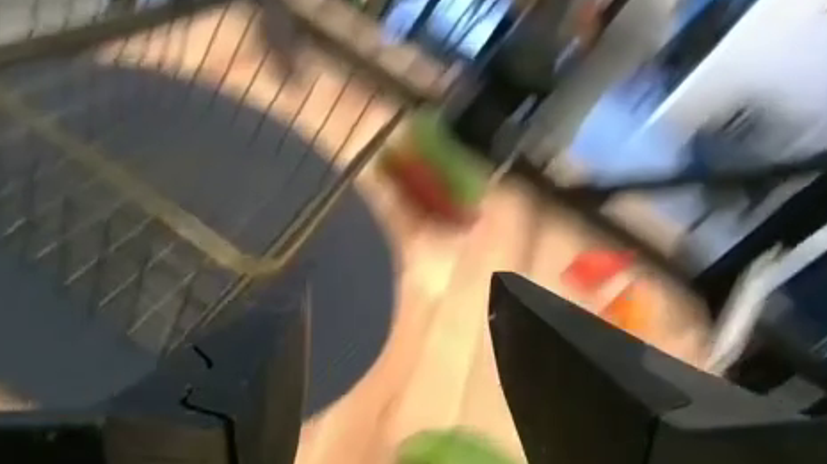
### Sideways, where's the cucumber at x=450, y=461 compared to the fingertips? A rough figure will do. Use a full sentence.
The left/right gap between the gripper fingers and the cucumber at x=450, y=461 measures 52 mm to the right.

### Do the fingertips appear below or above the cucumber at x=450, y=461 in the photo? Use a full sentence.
In the photo, the fingertips are above the cucumber at x=450, y=461.

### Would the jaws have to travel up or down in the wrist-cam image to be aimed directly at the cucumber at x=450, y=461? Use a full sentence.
To line up on the cucumber at x=450, y=461, the camera view shows the gripper should go down.

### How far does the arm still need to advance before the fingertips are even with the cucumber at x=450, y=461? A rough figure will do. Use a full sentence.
Only counting the approach direction, the cucumber at x=450, y=461 is forward of the fingertip plane by 176 mm.

